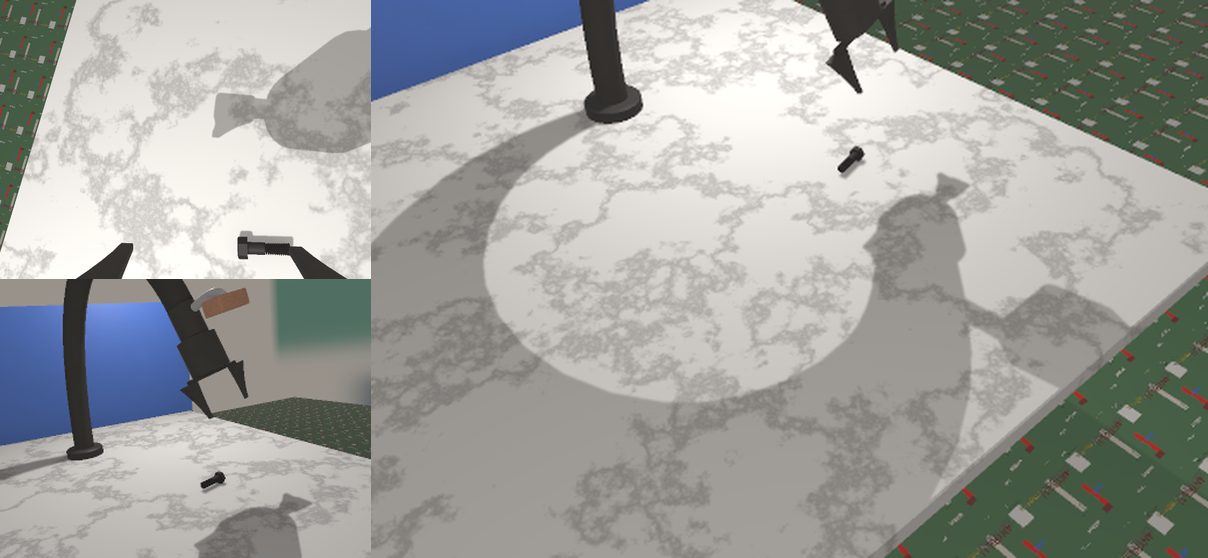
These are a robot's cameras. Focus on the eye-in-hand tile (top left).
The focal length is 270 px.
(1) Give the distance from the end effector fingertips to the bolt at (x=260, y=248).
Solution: Around 12.6cm, I'd say.
